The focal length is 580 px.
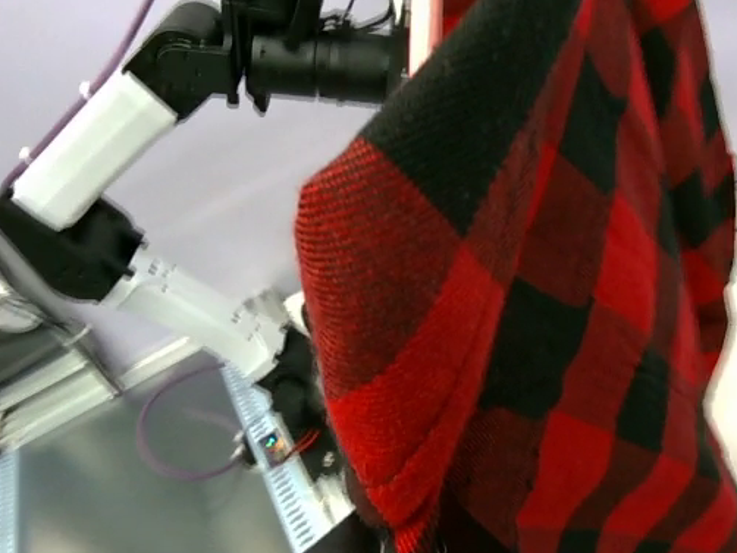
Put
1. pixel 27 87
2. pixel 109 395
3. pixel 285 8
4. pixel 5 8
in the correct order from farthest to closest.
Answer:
pixel 109 395
pixel 27 87
pixel 5 8
pixel 285 8

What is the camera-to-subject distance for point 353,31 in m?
0.436

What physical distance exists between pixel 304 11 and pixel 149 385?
0.594 meters

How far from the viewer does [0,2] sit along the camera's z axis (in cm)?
63.7

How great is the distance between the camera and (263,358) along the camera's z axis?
66.0 centimetres

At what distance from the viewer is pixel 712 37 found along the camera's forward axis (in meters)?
0.876

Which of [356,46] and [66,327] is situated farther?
[66,327]

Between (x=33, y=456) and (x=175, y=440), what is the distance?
221mm

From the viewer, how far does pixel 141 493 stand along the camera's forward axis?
71.5 centimetres

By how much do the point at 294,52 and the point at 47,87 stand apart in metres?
0.412

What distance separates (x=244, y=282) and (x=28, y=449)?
38.8cm

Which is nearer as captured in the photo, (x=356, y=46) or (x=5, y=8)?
(x=356, y=46)

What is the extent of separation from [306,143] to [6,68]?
1.330 feet

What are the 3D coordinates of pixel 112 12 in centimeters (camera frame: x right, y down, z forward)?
(-28.7, -29.6, 67.6)

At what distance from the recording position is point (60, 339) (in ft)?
2.814

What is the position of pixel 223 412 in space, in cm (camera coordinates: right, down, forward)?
(-19.0, 18.1, 76.1)

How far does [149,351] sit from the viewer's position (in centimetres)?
87.0

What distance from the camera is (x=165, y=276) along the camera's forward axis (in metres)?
0.599

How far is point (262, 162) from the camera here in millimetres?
913

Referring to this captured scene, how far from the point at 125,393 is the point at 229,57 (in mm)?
563

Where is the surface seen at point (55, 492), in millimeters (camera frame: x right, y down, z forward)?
(-410, 282, 753)

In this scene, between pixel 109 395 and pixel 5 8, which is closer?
pixel 5 8

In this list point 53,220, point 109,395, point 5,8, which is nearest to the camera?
point 53,220
